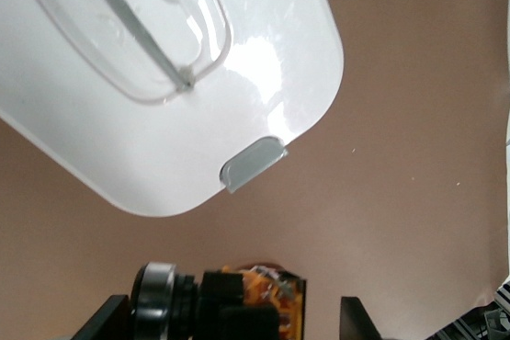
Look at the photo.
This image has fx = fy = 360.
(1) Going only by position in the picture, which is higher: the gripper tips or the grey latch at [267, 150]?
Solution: The grey latch at [267, 150]
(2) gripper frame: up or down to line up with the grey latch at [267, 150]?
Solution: Up
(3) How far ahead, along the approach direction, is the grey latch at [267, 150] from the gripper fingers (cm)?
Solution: 16cm
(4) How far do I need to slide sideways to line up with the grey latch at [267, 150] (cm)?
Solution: Right: 2cm
